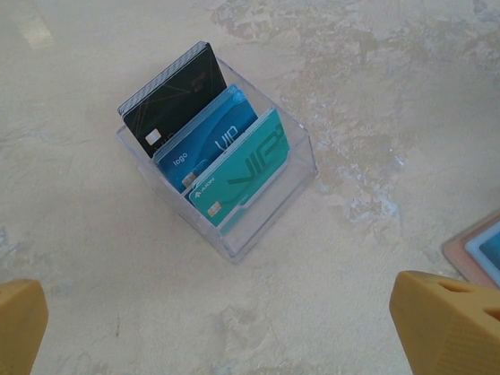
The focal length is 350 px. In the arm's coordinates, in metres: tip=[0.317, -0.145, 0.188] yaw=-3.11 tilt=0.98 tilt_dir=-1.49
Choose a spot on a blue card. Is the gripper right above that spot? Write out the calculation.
Blue card: at (211, 131)
Where the gripper would land: (230, 335)
Offset right in the picture ≈ -0.010 m
Offset up in the picture ≈ 0.132 m
Picture right, in the arm's axes = (cos(yaw), sin(yaw)) = (cos(-3.11), sin(-3.11)) = (-1.000, -0.032)
Picture up, in the arm's axes = (-sin(yaw), cos(yaw)) = (0.032, -1.000)
Move = offset right × picture right + offset up × picture up = -0.010 × (-1.000, -0.032) + 0.132 × (0.032, -1.000) = (0.014, -0.132) m
New position = tip + move = (0.317, -0.145) + (0.014, -0.132) = (0.331, -0.277) m
Distance to move = √(0.014² + (-0.132)²) = 0.133 m
Lined up (within 0.02 m)? 0.133 ≥ 0.02, so no
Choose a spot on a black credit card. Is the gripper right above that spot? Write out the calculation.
Black credit card: at (180, 92)
Where the gripper would land: (230, 335)
Offset right in the picture ≈ -0.033 m
Offset up in the picture ≈ 0.159 m
Picture right, in the arm's axes = (cos(yaw), sin(yaw)) = (cos(-3.11), sin(-3.11)) = (-1.000, -0.032)
Picture up, in the arm's axes = (-sin(yaw), cos(yaw)) = (0.032, -1.000)
Move = offset right × picture right + offset up × picture up = -0.033 × (-1.000, -0.032) + 0.159 × (0.032, -1.000) = (0.038, -0.158) m
New position = tip + move = (0.317, -0.145) + (0.038, -0.158) = (0.355, -0.303) m
Distance to move = √(0.038² + (-0.158)²) = 0.163 m
Lined up (within 0.02 m)? 0.163 ≥ 0.02, so no
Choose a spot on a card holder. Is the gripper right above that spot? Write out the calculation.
Card holder: at (245, 223)
Where the gripper would land: (230, 335)
Offset right in the picture ≈ 0.013 m
Offset up in the picture ≈ 0.077 m
Picture right, in the arm's axes = (cos(yaw), sin(yaw)) = (cos(-3.11), sin(-3.11)) = (-1.000, -0.032)
Picture up, in the arm's axes = (-sin(yaw), cos(yaw)) = (0.032, -1.000)
Move = offset right × picture right + offset up × picture up = 0.013 × (-1.000, -0.032) + 0.077 × (0.032, -1.000) = (-0.011, -0.077) m
New position = tip + move = (0.317, -0.145) + (-0.011, -0.077) = (0.306, -0.222) m
Distance to move = √((-0.011)² + (-0.077)²) = 0.078 m
Lined up (within 0.02 m)? 0.078 ≥ 0.02, so no
